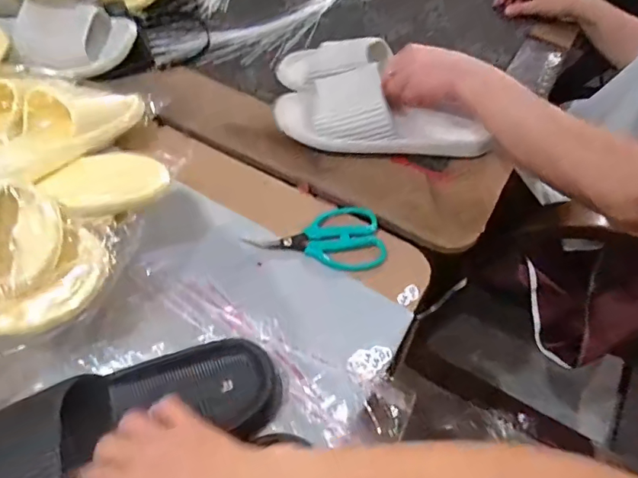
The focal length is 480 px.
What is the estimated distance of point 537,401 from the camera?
45.52 inches

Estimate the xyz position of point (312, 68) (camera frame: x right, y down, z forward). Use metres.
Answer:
(-0.008, -0.238, 0.677)

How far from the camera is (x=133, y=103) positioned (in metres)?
0.60

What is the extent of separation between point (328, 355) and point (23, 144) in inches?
16.84

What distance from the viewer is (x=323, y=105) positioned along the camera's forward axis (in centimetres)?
62.9

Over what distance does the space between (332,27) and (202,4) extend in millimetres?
231

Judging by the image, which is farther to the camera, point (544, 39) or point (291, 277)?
point (544, 39)

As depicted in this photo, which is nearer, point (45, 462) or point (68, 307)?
point (45, 462)

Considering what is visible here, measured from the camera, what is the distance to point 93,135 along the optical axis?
1.793ft

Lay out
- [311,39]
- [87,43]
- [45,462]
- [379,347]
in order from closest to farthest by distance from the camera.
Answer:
[45,462], [379,347], [87,43], [311,39]

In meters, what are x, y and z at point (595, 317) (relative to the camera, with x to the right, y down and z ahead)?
(0.461, 0.132, 0.803)

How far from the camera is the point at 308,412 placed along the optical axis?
40.8 centimetres

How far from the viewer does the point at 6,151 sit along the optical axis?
54.3 cm

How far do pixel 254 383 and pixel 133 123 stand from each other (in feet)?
1.25

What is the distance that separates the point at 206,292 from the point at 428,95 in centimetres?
33.6

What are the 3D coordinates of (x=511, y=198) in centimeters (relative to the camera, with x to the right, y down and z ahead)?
(39.3, -8.3, 98.4)

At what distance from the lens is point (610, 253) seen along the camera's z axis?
0.71m

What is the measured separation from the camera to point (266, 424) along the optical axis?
400 mm

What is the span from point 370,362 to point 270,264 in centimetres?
14.5

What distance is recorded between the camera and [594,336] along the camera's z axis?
82.3 cm

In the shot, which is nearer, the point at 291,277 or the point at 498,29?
the point at 291,277

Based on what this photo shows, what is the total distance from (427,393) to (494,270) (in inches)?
13.89

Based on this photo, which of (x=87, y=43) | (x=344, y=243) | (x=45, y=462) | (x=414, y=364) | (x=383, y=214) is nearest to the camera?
(x=45, y=462)
